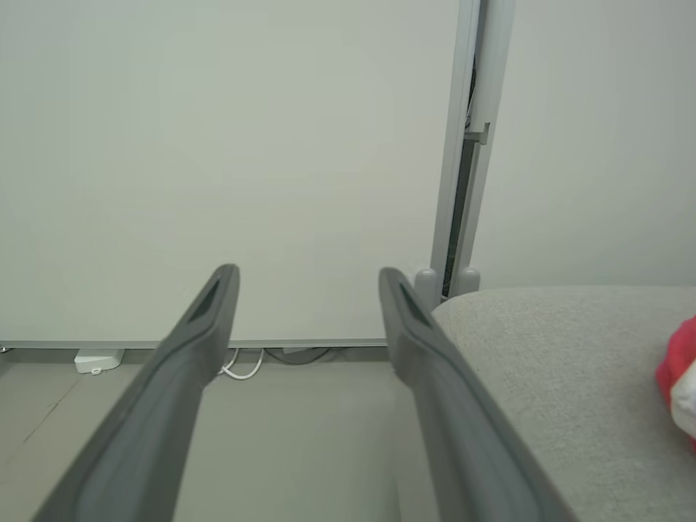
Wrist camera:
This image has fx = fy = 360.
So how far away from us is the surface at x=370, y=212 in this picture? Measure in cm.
64 cm
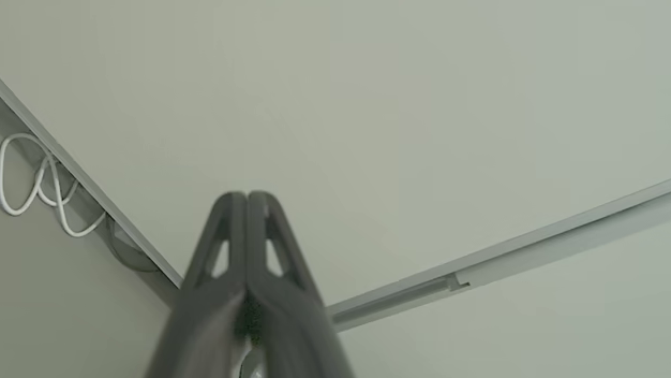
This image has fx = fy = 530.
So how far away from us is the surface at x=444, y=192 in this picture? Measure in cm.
84 cm
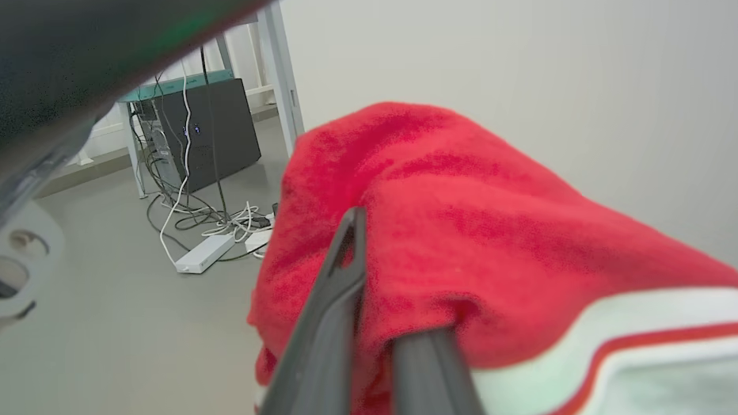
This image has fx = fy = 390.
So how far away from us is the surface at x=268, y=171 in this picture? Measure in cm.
214 cm
